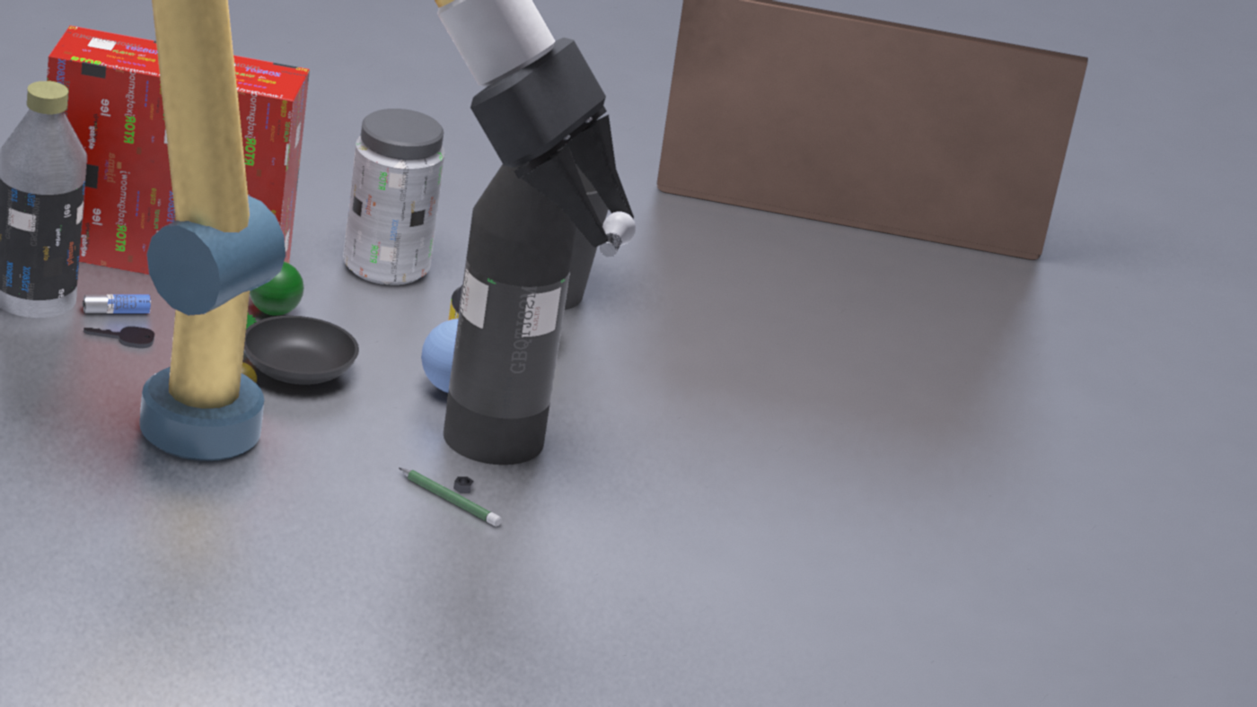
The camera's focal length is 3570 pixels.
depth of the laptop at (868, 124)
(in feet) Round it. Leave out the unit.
10

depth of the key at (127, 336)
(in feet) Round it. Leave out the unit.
9

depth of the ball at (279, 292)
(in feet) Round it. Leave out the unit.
9

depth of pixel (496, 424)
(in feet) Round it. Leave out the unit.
9

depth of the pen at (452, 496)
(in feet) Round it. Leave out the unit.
8

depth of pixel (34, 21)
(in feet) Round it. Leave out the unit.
10

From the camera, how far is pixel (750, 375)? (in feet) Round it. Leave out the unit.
9

